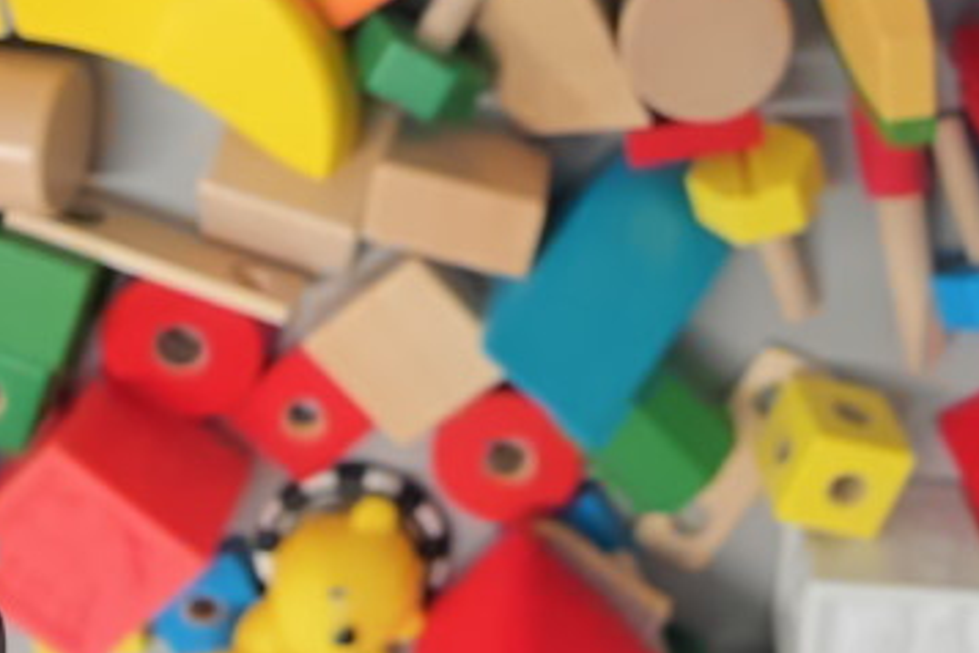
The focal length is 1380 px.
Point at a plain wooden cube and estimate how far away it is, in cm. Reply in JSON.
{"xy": [399, 344], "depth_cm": 39.6}
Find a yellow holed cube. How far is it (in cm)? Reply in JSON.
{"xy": [835, 456], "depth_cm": 38.8}
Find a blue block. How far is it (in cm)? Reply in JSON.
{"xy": [604, 303], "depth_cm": 37.0}
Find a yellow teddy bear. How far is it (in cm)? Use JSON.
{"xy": [313, 632], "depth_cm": 40.9}
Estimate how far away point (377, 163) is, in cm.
35.4
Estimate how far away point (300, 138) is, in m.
0.360
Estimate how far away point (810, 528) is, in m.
0.409
